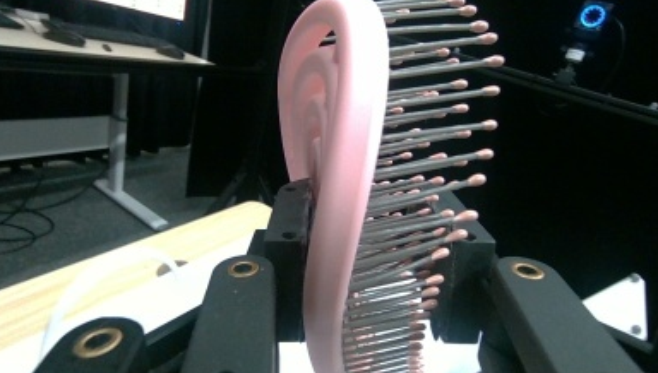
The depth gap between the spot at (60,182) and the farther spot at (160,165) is 0.45 m.
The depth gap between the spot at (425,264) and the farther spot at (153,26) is 1.68 m.
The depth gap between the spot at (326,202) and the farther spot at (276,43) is 1.33 m.
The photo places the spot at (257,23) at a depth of 1.59 m.
